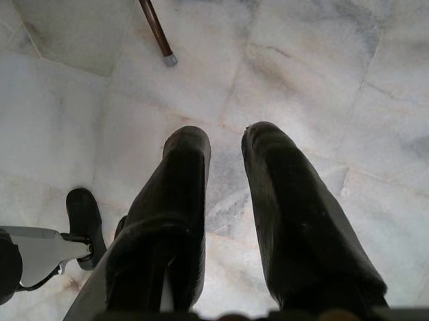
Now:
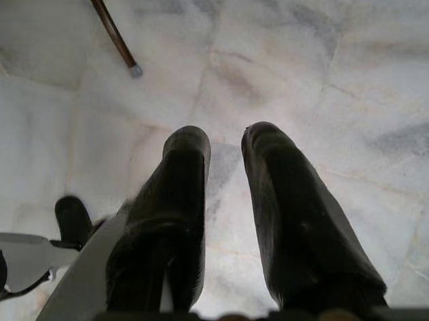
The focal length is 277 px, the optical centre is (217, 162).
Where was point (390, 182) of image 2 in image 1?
[423, 187]
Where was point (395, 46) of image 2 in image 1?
out of view
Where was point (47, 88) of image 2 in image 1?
[80, 73]
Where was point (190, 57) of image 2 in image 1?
[226, 49]
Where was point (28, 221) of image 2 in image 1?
[56, 205]
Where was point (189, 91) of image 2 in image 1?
[223, 83]
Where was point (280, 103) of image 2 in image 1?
[315, 100]
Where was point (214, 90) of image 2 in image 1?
[249, 83]
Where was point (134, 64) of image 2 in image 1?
[170, 53]
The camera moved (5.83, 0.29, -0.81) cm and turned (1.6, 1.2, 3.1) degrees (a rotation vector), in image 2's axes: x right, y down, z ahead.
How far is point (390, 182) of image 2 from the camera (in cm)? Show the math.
Match in image 1: (423, 187)
Lens distortion: small
With the camera's turn undone = (423, 187) rotated by (-1.6, -1.2, -3.1) degrees = (416, 183)
Disparity in x = 416 - 390 = 26 px
Pixels from centre = 416 - 217 = 199 px
Depth = (focal length * move right - pixels from centre * move ahead) / disparity = (277 * 5.83 - 199 * (-0.81)) / 26 = (1614.91 - (-161.19)) / 26 = 1776.1 / 26 = 68.3 cm
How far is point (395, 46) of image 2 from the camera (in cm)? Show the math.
Match in image 1: out of view, so can't triangulate
Depth by eye ~ 66.8 cm
